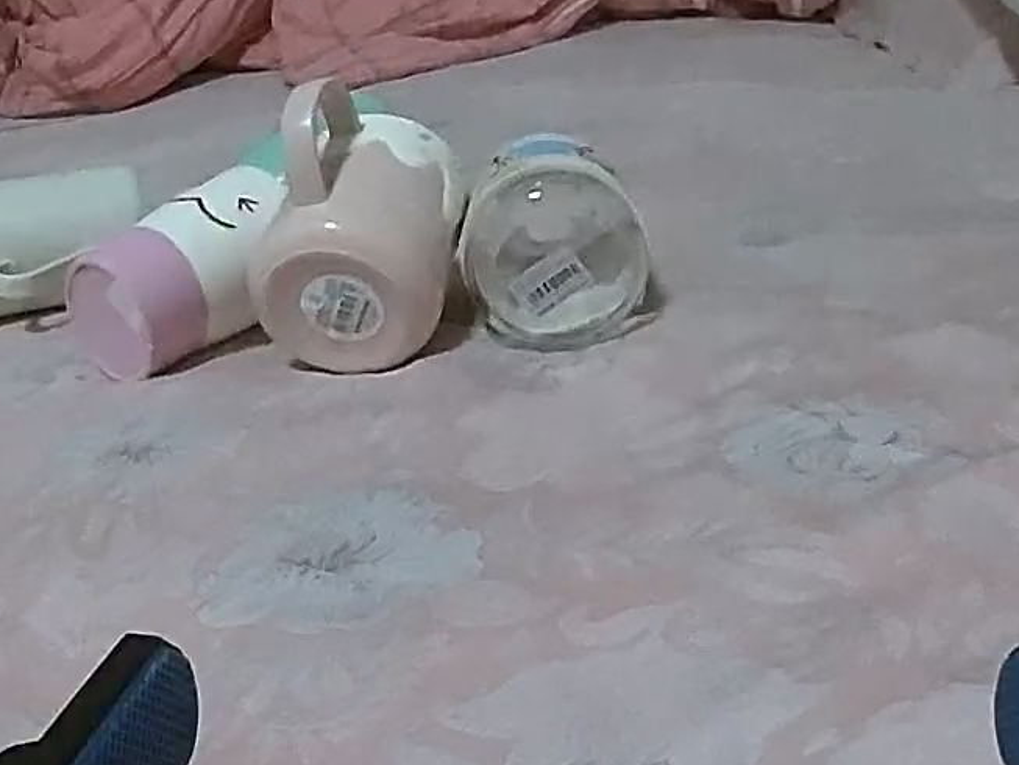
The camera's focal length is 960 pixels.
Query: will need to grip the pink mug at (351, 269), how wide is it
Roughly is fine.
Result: Approximately 8 centimetres.
